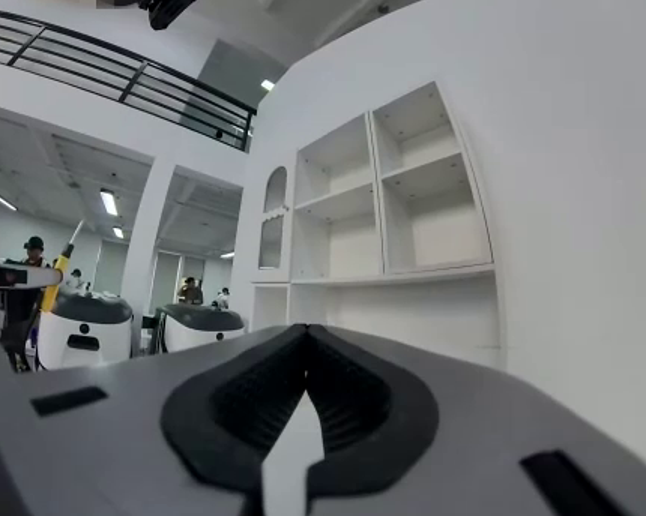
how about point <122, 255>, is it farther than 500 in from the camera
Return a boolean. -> false
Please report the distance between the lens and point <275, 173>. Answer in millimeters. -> about 1086 mm
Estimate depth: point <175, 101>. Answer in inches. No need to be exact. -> about 75 in
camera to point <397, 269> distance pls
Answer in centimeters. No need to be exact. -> about 62 cm
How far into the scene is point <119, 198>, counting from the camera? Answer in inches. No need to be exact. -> about 105 in
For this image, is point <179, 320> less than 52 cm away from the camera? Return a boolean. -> false
